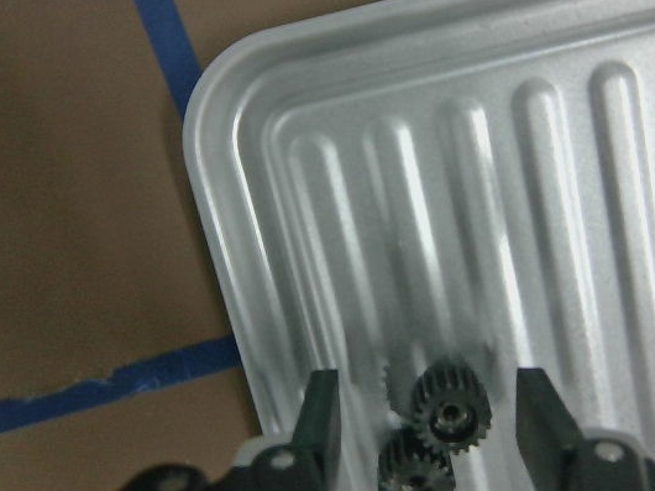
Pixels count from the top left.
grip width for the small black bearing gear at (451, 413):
21mm
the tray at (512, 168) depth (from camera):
153mm
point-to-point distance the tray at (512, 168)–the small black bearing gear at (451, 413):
69mm
